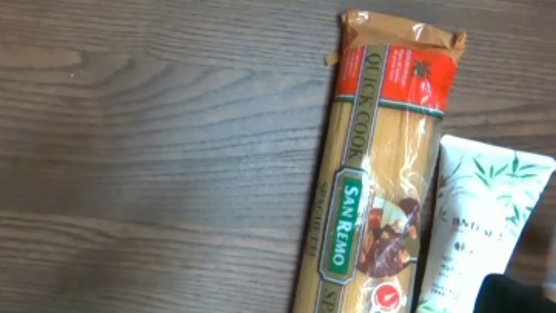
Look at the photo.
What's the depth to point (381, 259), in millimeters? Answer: 358 millimeters.
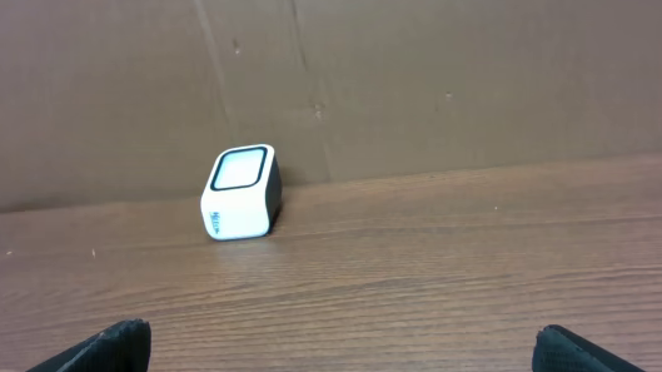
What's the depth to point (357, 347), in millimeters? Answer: 336 millimeters.
